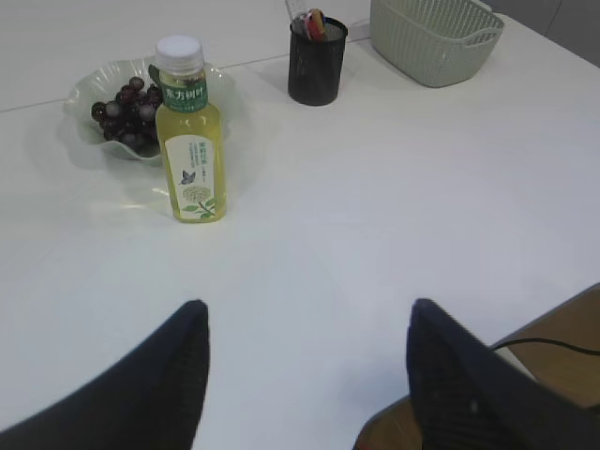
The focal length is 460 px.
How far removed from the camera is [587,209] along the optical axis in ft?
1.951

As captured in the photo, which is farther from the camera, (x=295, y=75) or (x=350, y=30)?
(x=350, y=30)

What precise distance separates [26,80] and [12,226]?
29.7 cm

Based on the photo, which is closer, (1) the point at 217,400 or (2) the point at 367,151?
(1) the point at 217,400

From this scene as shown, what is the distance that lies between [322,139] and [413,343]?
553 millimetres

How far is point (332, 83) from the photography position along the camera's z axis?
69.2 centimetres

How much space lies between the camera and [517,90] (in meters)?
0.779

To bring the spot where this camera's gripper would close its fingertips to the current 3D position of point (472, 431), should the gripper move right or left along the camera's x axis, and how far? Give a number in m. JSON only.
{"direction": "right", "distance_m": 0.028}

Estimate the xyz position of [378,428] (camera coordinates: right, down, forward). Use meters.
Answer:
(0.066, 0.184, 0.391)

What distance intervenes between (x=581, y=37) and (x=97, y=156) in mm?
1374

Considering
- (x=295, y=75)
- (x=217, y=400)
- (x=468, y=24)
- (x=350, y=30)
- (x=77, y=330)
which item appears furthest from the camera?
(x=350, y=30)

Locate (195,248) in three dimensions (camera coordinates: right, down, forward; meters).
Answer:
(-0.114, 0.043, 0.504)

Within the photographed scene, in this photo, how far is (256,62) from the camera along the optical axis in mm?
778

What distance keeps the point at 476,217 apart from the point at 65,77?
62.4 centimetres

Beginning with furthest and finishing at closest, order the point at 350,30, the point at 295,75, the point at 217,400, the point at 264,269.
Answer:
the point at 350,30 > the point at 295,75 > the point at 264,269 > the point at 217,400

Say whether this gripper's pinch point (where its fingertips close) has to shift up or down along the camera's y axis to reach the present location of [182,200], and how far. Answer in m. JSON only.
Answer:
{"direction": "up", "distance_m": 0.042}

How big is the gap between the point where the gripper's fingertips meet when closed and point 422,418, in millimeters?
34

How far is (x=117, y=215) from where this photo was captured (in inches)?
20.78

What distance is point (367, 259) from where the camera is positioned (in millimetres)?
513

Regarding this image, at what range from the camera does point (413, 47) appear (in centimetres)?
74.0

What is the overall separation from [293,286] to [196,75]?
8.96 inches

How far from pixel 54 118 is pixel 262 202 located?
0.321 metres

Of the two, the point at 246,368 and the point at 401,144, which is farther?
the point at 401,144

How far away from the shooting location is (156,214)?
533 mm

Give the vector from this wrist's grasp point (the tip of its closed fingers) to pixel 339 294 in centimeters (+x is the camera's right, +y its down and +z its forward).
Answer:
(3.9, 5.6, 35.7)

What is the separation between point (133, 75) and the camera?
645mm

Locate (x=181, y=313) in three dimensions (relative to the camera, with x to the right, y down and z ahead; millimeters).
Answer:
(-28, 24, 108)
